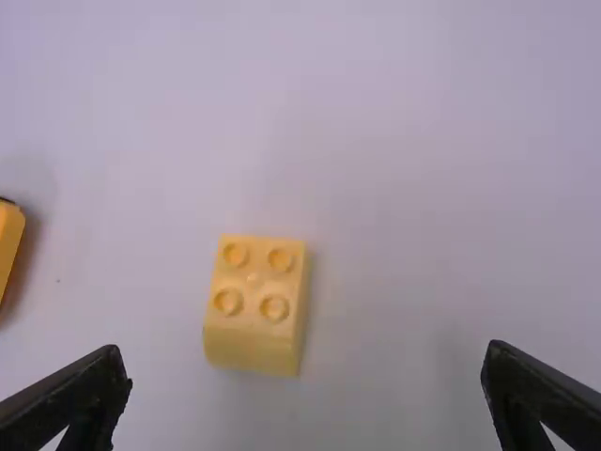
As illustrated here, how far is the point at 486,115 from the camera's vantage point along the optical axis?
0.148 metres

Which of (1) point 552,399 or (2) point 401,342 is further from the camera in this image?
(2) point 401,342

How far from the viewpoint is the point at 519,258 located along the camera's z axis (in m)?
0.132

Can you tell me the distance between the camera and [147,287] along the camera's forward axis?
0.502ft

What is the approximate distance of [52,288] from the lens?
6.32 inches

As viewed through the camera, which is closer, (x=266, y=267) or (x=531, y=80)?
(x=266, y=267)

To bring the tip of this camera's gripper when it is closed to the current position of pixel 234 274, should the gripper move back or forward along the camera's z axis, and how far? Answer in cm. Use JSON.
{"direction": "forward", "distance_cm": 3.3}

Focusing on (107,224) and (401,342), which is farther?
(107,224)

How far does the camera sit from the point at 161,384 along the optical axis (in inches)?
5.58

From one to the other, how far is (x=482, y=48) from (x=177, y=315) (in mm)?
170

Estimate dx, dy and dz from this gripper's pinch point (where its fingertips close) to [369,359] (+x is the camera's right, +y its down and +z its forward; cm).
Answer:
(2.4, 1.2, 3.7)

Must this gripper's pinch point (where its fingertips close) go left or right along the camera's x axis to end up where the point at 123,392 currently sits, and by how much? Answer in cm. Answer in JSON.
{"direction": "left", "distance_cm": 4.7}

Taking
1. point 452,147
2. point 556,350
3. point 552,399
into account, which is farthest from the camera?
point 452,147

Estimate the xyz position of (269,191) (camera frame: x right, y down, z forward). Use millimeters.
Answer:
(-13, -16, 155)

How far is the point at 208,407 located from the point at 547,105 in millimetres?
176

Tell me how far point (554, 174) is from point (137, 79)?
7.52 inches

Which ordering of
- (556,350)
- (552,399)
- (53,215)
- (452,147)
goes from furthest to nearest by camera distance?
(53,215) > (452,147) > (556,350) > (552,399)

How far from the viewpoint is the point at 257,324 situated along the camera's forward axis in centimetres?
12.2

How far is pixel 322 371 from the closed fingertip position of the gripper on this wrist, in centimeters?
4.2

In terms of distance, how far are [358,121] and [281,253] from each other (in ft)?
0.223

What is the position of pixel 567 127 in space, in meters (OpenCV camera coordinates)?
(0.103, -0.040, 0.141)

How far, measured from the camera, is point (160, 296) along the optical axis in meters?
0.151

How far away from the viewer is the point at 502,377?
0.280ft

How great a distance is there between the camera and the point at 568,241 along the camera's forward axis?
131mm

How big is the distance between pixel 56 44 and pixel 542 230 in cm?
25.2

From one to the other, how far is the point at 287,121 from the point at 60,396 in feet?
0.420

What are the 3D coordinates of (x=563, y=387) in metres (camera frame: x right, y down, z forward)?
(0.048, 0.029, 0.067)
